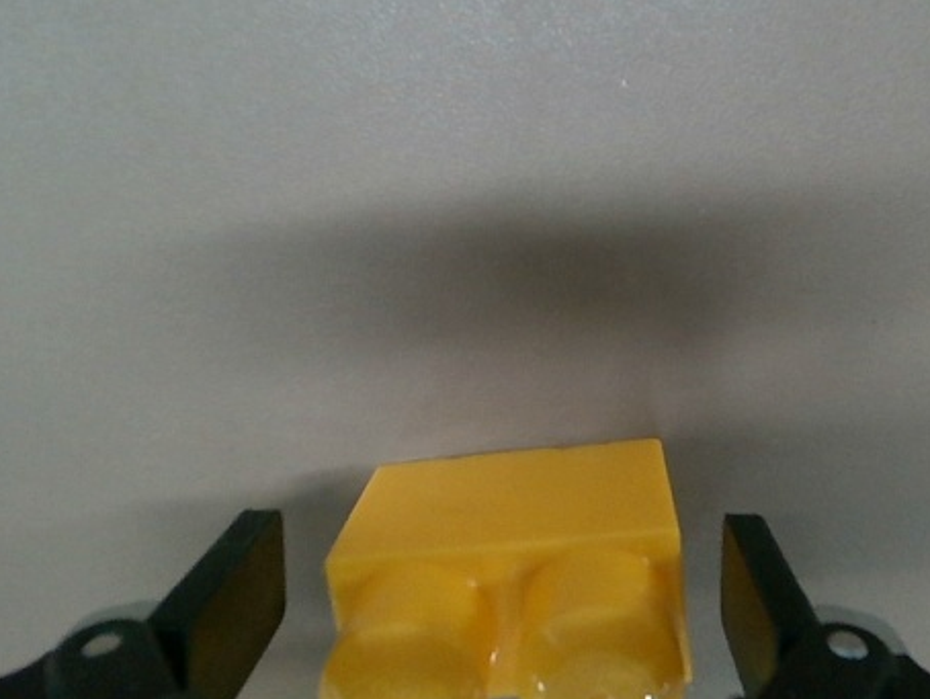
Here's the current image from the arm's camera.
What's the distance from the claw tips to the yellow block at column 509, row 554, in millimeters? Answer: 31 millimeters
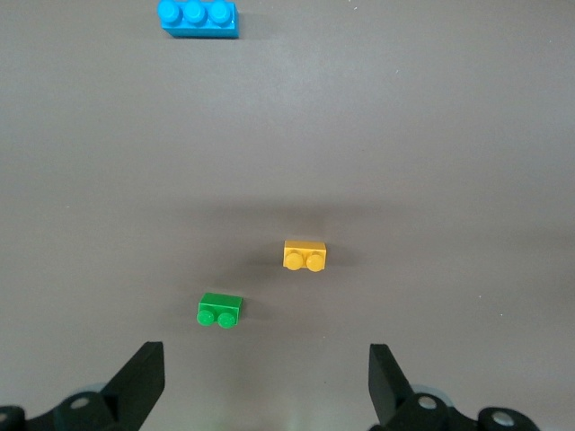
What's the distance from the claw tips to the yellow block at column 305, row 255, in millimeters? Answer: 351 millimeters
